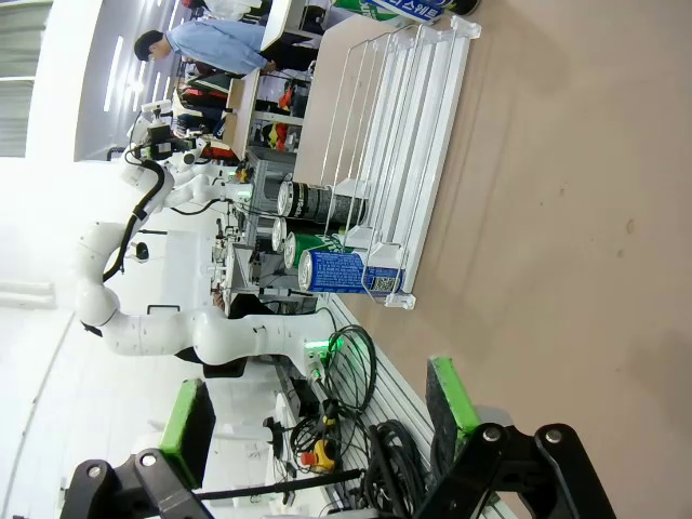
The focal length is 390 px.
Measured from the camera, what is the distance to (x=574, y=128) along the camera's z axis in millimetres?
294

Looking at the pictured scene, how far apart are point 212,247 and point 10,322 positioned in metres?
2.73

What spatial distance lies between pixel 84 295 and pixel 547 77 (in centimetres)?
104.1

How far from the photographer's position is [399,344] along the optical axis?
0.54 meters

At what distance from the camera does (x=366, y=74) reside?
703 mm

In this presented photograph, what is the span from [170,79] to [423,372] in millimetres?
6726

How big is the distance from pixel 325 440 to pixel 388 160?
79.5 centimetres

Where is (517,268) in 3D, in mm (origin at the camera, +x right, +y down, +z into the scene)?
(164, 1, 356)

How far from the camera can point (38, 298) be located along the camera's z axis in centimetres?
341.4

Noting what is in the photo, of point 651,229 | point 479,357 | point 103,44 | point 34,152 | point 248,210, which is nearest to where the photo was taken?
point 651,229

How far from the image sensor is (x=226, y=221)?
3.39 m

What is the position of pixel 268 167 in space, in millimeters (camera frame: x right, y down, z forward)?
(-527, -676, 2550)

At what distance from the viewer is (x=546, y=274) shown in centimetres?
32.3

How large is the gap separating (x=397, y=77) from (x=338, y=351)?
728mm

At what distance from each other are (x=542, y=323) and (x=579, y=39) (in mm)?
270

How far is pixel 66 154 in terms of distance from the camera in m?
3.17

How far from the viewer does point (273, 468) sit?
1389mm

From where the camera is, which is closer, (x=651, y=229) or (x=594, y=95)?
(x=651, y=229)

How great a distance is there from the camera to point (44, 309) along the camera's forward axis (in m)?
3.50

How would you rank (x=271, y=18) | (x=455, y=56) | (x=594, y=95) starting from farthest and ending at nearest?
(x=271, y=18), (x=455, y=56), (x=594, y=95)

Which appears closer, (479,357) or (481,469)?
(481,469)

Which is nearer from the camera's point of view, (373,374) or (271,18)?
(373,374)

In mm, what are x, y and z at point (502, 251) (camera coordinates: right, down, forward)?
(157, -16, 377)
